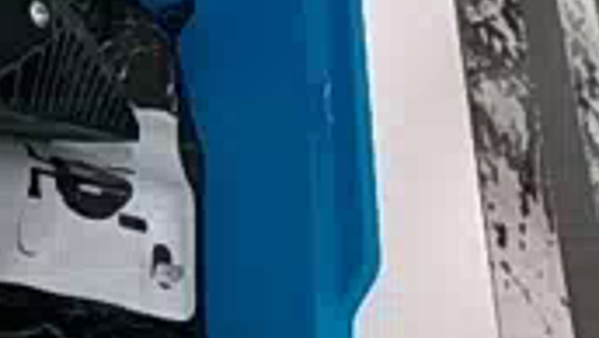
Prompt: Next: the point at column 217, row 64 or the spot @ column 43, row 256, which is closer to the camera?
Response: The spot @ column 43, row 256.

Prompt: distance from camera to the point at column 203, row 113? No need to be exact.
Response: It's roughly 22 centimeters from the lens.

Prompt: Say which is nearer to the lens: the point at column 492, row 179 or the point at column 325, row 50.
Response: The point at column 325, row 50, it seems.

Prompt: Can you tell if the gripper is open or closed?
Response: No, the photo doesn't clearly show whether the gripper is open or closed.

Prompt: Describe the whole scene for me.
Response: A smooth blue surface with a few light scuff marks runs from top to bottom through the middle of the picture, with a plain pale strip to its right. On the left are dark ridged parts and a light grey panel with black cutouts. Along the right edge is a mottled grey and black surface with a dark band.

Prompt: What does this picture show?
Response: It shows a close view of a tall blue surface between black and grey mechanical-looking parts on the left and a pale strip beside a mottled surface on the right.

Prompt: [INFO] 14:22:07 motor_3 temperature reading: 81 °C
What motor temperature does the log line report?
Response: The log line reports a motor temperature of 81 °C.

